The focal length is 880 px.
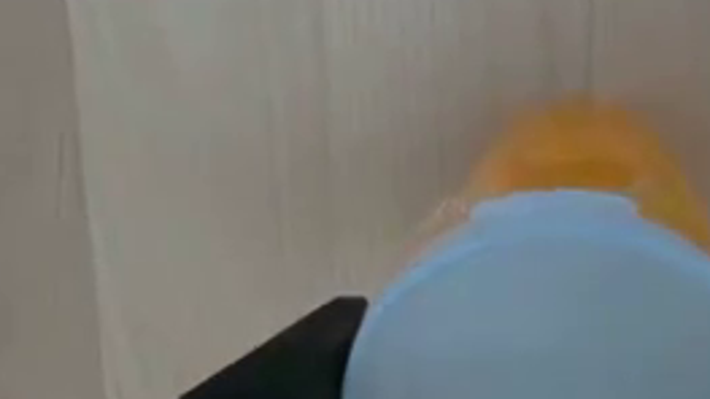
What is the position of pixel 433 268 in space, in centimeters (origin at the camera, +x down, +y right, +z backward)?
(0.7, 0.8, -8.5)

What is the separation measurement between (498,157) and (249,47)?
0.049 metres

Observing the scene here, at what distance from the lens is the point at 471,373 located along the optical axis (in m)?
0.086

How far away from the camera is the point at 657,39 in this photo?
0.142 metres

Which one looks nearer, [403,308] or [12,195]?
[403,308]

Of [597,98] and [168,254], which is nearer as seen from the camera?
[597,98]

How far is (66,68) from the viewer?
0.551 ft

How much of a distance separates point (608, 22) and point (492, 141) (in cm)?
2.8

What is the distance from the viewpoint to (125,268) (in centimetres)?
17.3

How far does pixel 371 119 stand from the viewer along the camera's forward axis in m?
0.156

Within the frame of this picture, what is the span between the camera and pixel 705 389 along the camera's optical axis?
80 millimetres

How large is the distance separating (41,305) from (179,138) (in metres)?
0.044

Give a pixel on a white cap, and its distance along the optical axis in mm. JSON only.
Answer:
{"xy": [570, 386], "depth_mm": 84}

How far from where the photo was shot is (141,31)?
0.163 metres

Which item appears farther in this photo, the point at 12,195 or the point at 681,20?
the point at 12,195

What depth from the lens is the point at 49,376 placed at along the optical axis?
0.181m

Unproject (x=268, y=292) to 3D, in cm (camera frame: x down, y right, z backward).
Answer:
(1.7, -1.5, -16.7)

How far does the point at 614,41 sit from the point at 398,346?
80mm
